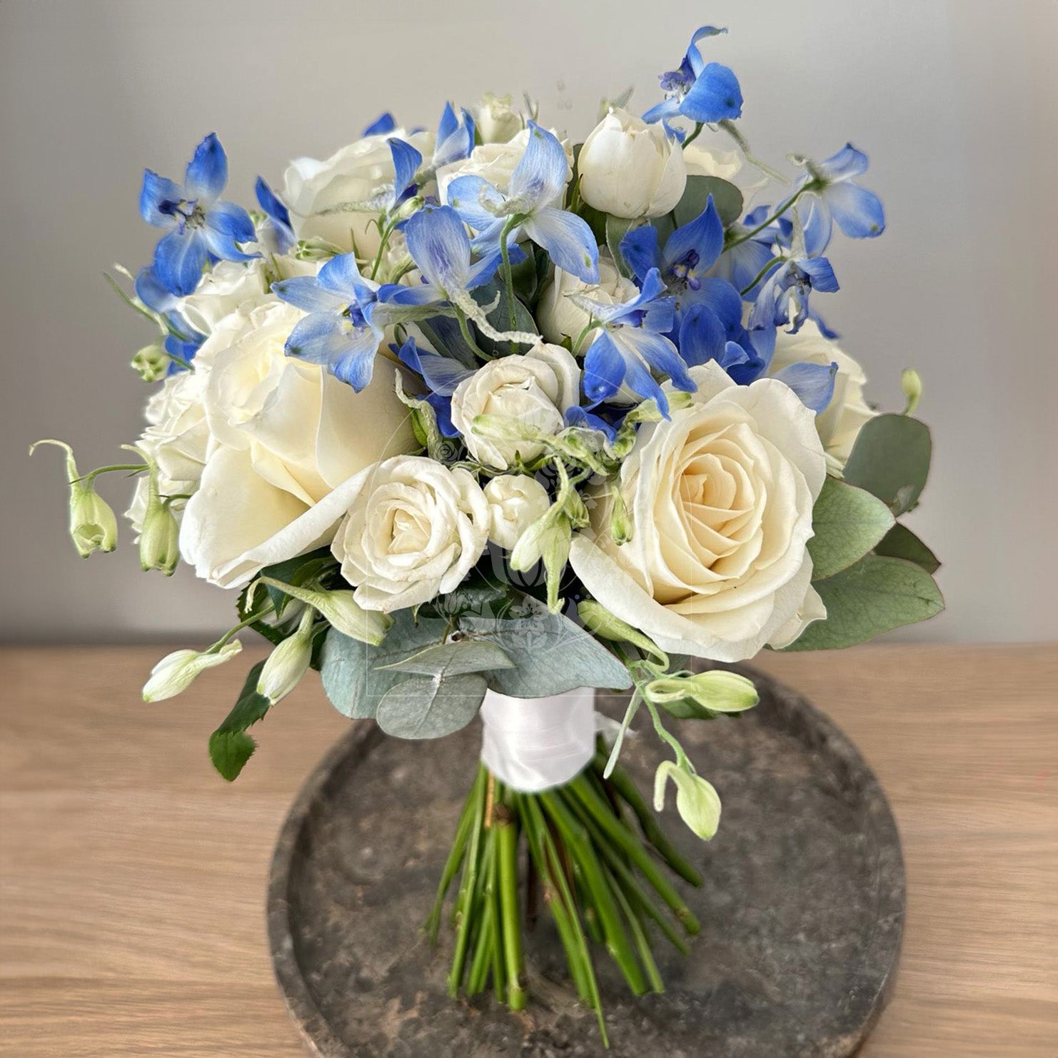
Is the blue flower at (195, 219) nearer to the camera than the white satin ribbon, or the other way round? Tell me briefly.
It looks like the blue flower is nearer.

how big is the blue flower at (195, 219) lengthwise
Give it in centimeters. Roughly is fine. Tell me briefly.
Looks like 5 cm.

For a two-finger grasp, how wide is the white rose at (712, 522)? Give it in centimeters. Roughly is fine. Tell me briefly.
Maybe 8 cm.

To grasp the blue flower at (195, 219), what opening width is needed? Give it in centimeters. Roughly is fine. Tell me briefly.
Looks like 3 cm.

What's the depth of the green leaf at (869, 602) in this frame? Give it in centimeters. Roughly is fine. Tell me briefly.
The green leaf at (869, 602) sits about 50 cm away.

